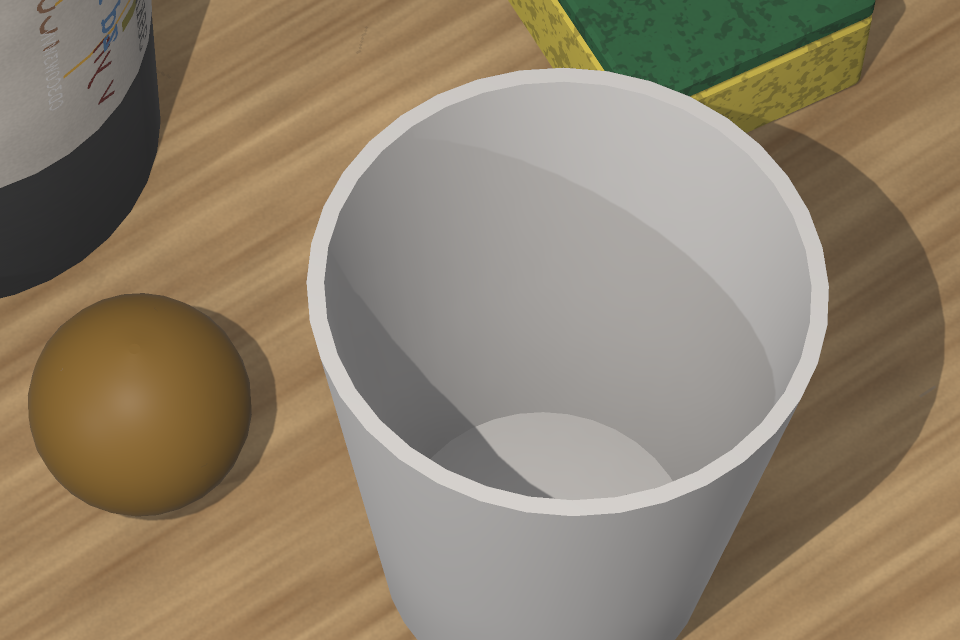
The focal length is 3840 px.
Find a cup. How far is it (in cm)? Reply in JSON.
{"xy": [562, 349], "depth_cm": 74.3}
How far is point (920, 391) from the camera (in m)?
0.768
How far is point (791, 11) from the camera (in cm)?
77.6
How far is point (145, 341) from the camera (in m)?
0.720
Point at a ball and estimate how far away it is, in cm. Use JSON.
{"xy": [139, 404], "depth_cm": 71.6}
